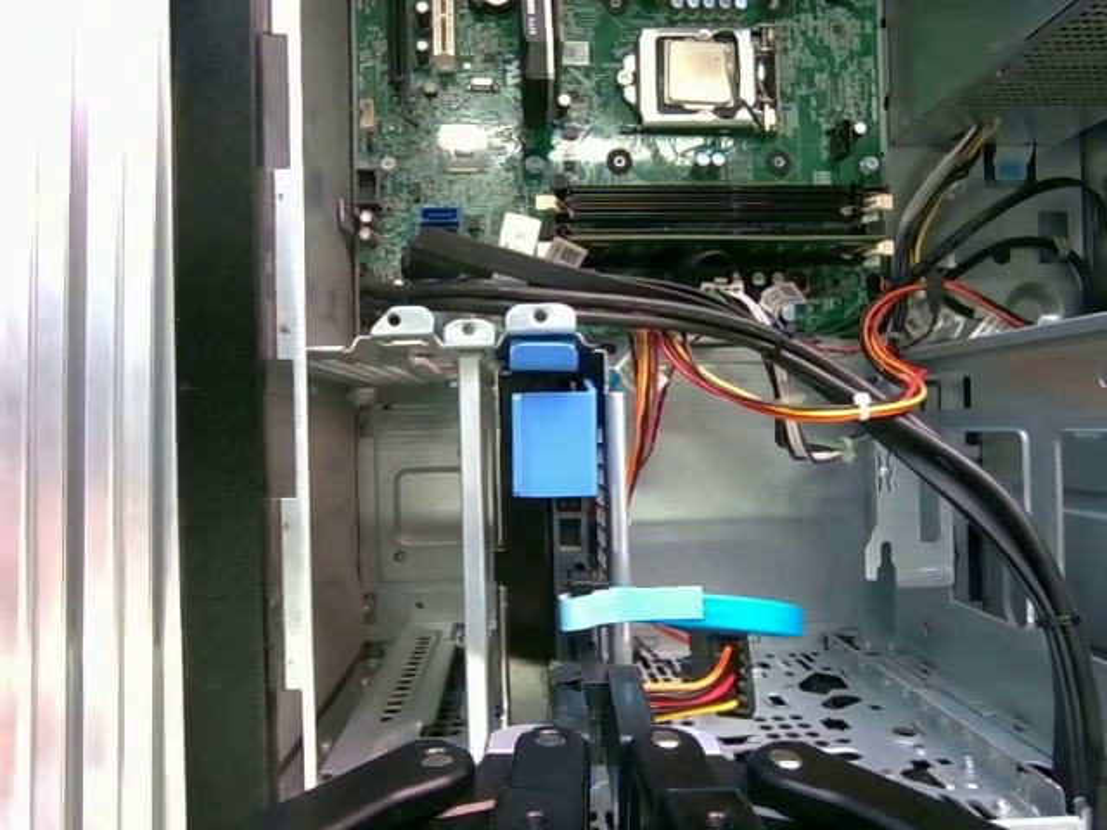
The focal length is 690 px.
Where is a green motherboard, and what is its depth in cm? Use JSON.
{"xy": [443, 139], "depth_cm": 31.0}
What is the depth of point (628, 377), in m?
0.265
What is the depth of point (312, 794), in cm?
9.3
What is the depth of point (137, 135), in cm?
32.0
